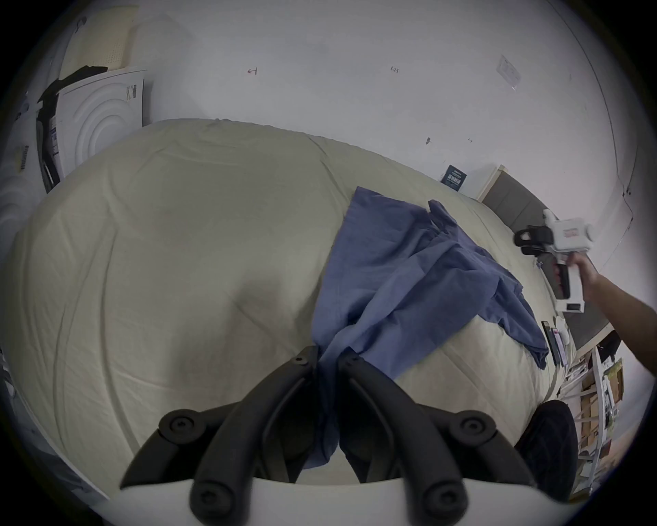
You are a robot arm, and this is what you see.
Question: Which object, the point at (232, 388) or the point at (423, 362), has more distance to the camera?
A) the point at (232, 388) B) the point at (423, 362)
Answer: B

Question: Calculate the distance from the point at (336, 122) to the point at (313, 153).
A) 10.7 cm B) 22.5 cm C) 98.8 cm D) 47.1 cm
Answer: D

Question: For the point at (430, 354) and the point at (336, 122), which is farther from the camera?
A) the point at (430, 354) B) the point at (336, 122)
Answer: B

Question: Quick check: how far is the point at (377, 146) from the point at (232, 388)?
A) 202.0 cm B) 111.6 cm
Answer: B

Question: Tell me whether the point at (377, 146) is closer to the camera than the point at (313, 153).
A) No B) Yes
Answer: A

